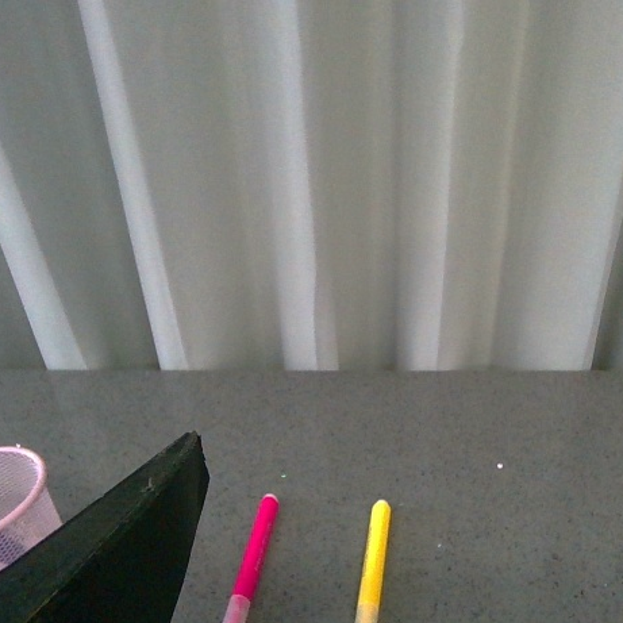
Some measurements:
If I'm looking through this camera, how far away is the pink pen at pixel (250,562)? Roughly is fine. Write numbers in words. Forty centimetres
Along the tool's up/down axis, how far is the pink pen at pixel (250,562) from the gripper's pointing line? Roughly is fine. Write numbers in words. Down: twenty-eight centimetres
Relative to where the hand is now, is the pink pen at pixel (250,562) left or right? Left
